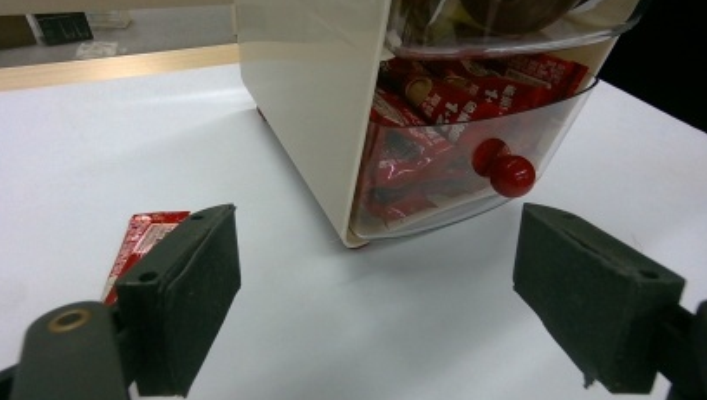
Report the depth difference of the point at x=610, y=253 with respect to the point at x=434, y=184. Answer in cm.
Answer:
Something like -8.8 cm.
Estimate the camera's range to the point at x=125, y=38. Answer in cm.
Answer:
Looks like 181.6 cm.
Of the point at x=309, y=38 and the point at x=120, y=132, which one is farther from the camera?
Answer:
I think the point at x=120, y=132.
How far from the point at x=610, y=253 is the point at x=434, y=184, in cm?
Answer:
Just about 9.1 cm.
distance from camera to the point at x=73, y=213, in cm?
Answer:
The point at x=73, y=213 sits about 18.4 cm away.
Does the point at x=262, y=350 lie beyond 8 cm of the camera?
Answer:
Yes
